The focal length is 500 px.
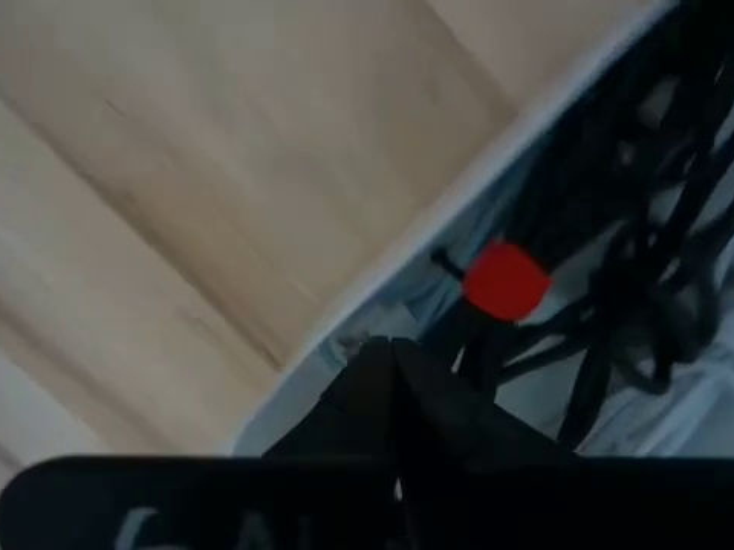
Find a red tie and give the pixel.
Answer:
(506, 281)

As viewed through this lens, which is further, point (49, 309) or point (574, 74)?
point (49, 309)

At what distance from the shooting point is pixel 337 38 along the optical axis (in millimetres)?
173

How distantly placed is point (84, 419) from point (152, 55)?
16.3 cm

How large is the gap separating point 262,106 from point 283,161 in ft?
0.069

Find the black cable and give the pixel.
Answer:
(477, 359)

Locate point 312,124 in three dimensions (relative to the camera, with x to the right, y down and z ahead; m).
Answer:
(-0.020, -0.055, 0.181)

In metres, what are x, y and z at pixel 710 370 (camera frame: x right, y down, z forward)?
(0.132, 0.037, 0.193)

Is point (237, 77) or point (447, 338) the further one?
point (237, 77)

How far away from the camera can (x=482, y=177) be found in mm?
180

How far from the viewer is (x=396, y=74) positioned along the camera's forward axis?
0.573 feet

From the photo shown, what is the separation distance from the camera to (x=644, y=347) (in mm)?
177

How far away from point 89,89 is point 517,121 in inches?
6.26

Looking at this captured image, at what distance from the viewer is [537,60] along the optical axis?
17.0 centimetres

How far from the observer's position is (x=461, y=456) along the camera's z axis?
0.199 feet

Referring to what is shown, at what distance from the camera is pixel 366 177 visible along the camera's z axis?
7.29 inches

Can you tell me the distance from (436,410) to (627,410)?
15.8cm

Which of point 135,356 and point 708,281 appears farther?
point 135,356

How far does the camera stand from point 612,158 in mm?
161
